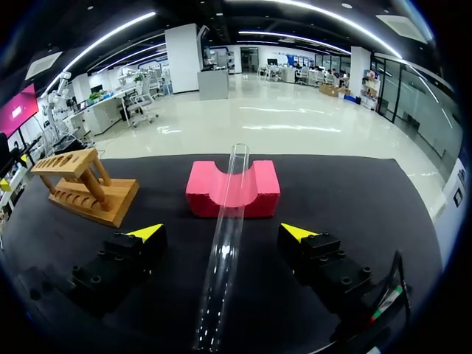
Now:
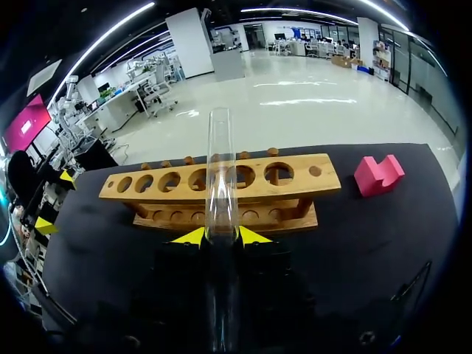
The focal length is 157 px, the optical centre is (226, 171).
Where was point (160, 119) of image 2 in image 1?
[139, 130]
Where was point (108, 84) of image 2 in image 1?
[101, 86]
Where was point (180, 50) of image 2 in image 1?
[172, 64]
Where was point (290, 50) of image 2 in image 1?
[280, 76]
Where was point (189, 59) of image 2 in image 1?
[179, 74]
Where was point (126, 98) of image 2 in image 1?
[112, 104]
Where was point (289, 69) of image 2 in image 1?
[276, 95]
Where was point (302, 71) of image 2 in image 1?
[288, 97]
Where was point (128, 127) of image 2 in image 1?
[109, 134]
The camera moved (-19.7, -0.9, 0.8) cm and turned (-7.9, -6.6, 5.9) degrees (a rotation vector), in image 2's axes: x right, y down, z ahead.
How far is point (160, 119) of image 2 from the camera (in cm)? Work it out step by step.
Match in image 1: (139, 130)
Lens distortion: too large to triangulate
Depth ≈ 247.2 cm
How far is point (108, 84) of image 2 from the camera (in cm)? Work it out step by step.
Match in image 1: (101, 86)
Lens distortion: too large to triangulate
Depth ≈ 415.1 cm
